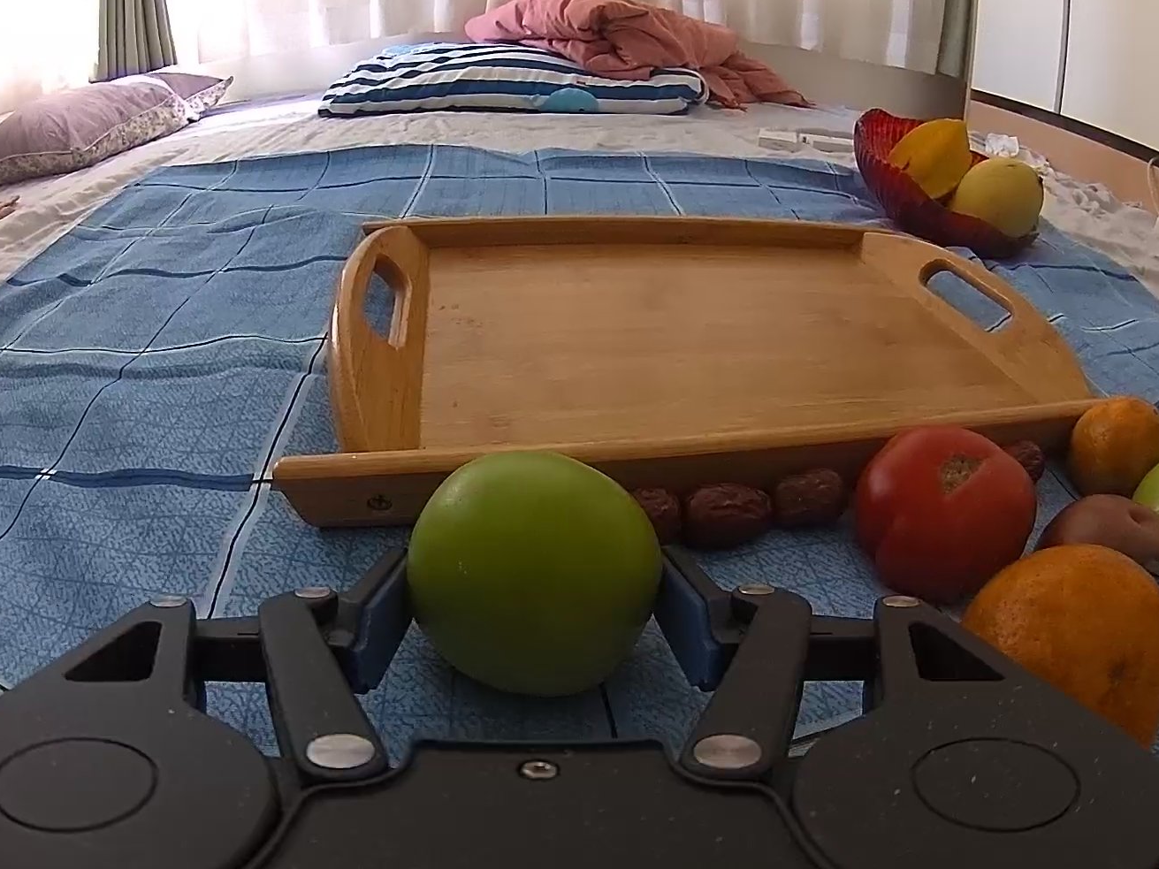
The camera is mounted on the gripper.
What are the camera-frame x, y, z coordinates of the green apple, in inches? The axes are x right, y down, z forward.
-0.1, 1.3, 4.7
